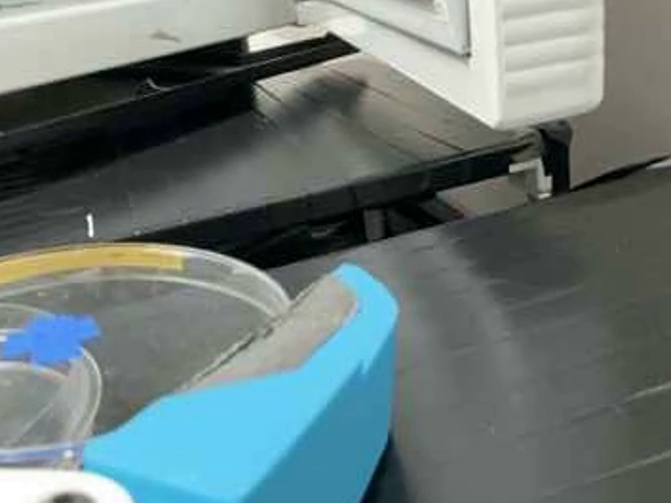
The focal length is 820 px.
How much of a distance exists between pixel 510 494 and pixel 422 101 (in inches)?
12.57

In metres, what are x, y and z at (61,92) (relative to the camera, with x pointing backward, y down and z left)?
(-0.454, -0.088, 0.151)

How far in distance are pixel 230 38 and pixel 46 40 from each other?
5.01 inches

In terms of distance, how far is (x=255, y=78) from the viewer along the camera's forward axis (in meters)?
0.48

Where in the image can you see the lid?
[185, 298]

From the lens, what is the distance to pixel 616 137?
391 millimetres

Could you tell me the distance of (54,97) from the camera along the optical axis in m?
0.44

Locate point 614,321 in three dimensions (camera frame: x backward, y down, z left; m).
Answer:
(-0.200, 0.017, -0.067)

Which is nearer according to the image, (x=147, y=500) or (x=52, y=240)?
(x=147, y=500)

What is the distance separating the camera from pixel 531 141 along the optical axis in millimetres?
351

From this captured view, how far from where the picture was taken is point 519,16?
0.24m

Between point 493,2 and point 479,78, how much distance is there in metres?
0.03

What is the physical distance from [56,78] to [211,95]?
0.08 meters

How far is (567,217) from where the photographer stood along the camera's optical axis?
0.26 metres

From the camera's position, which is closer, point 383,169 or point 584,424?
point 584,424

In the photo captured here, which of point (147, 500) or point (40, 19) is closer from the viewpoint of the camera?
point (147, 500)

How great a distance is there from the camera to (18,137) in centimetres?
38.2

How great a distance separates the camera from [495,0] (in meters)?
0.24
